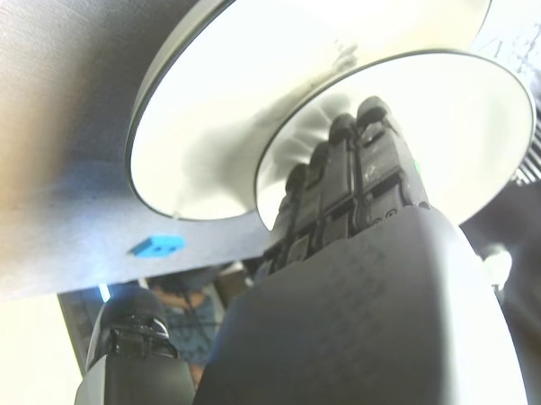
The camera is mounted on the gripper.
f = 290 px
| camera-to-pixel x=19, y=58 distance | 0.093 meters |
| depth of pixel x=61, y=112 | 0.116 meters |
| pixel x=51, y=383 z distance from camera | 0.403 meters |
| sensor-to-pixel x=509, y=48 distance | 0.240 meters |
